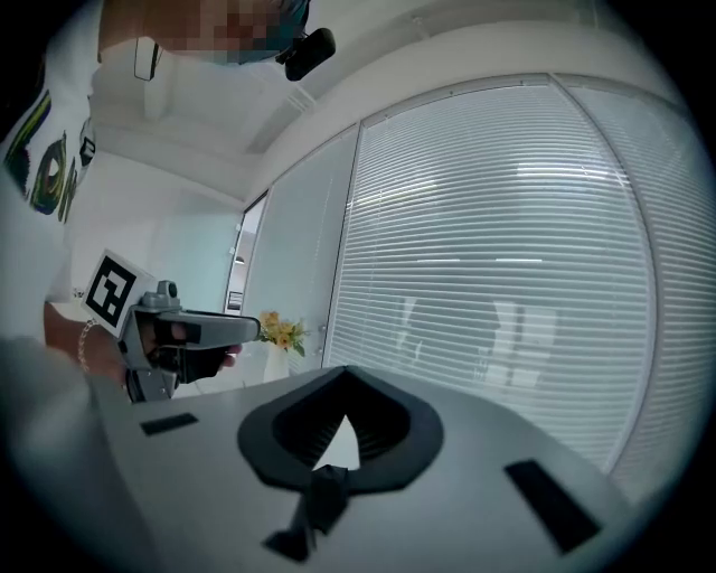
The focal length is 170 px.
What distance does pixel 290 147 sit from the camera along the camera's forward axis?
150.4 centimetres

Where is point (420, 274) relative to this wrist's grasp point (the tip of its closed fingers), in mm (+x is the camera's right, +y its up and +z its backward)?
(211, 83, -428)

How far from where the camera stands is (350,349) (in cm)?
64.2

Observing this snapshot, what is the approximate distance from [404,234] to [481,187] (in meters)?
0.316

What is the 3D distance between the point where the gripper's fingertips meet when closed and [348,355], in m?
0.585

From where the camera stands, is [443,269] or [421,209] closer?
[443,269]

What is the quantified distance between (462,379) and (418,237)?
1.544 feet

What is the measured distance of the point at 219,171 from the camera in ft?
6.395

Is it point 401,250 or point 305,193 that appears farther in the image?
point 305,193

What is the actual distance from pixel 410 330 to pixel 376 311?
0.459 feet

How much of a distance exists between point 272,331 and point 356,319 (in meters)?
0.309

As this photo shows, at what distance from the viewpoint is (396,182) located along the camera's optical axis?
0.645 meters

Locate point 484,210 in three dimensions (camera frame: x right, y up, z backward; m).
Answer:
(0.398, 0.229, -0.433)

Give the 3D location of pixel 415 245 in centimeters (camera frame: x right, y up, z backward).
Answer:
(19.9, 13.2, -55.9)

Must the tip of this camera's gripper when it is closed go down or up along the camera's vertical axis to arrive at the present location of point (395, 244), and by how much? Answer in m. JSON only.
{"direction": "up", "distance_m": 0.198}

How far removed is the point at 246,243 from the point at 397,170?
7.773 feet

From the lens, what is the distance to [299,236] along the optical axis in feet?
3.293

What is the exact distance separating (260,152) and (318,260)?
294.7 cm

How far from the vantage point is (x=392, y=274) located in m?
0.593

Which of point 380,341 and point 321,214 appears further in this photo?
point 321,214

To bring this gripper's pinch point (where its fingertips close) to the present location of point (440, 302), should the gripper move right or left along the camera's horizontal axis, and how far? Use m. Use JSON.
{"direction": "right", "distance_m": 0.257}

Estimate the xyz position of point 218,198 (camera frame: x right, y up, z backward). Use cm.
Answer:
(-207.2, 127.0, -193.6)

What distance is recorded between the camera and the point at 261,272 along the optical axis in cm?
127.9

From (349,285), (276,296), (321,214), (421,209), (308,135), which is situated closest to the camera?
(421,209)

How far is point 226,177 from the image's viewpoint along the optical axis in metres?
2.029

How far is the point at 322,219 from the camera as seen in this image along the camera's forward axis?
0.893 metres

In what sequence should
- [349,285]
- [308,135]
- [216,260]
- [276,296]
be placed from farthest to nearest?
[216,260]
[308,135]
[276,296]
[349,285]
